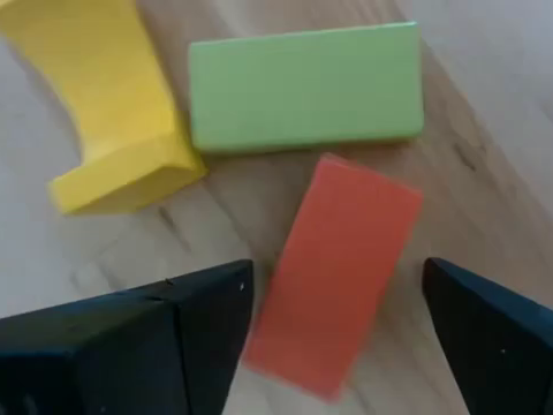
Would the yellow arch have to move rightward in the picture to reach its centre?
A. yes
B. no

A

Starting above the yellow arch, does the gripper need to move right in the image to reach the red block near (334,274)?
A. no
B. yes

B

With a dark bar growing down from the image's top, would the red block near (334,274) stay uncovered longer than the yellow arch?
A. no
B. yes

B

